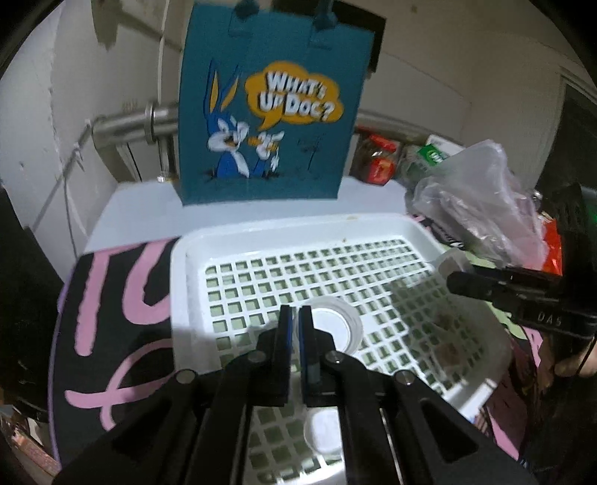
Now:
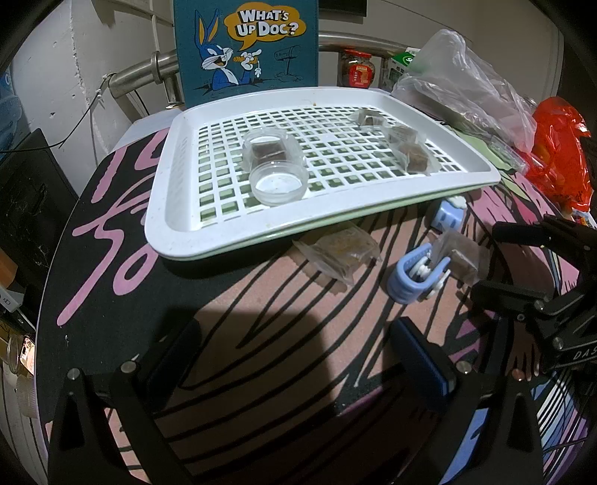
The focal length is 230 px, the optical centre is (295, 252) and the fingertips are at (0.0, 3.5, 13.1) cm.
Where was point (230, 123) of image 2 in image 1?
[245, 265]
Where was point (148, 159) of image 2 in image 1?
[141, 301]
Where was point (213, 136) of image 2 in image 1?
[226, 288]
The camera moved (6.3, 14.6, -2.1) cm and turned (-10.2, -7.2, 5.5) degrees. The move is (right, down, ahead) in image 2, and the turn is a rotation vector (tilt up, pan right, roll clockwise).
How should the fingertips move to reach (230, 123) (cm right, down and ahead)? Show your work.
In image 1: (245, 265)
Lens distortion: too large to triangulate
Depth ≈ 25.1 cm
Right of the camera ≈ -8.3 cm
Down from the camera ≈ -16.4 cm
From the fingertips = (right, down, depth) − fingertips = (-8.3, -16.4, 25.1) − (0.0, 3.5, 13.1) = (-8.3, -19.9, 12.0) cm
Would closing now pinch that exact spot? no
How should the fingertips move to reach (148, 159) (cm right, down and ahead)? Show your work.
In image 1: (141, 301)
Lens distortion: too large to triangulate
Depth ≈ 23.1 cm
Right of the camera ≈ -18.7 cm
Down from the camera ≈ -11.9 cm
From the fingertips = (right, down, depth) − fingertips = (-18.7, -11.9, 23.1) − (0.0, 3.5, 13.1) = (-18.7, -15.4, 10.0) cm
Would closing now pinch that exact spot? no
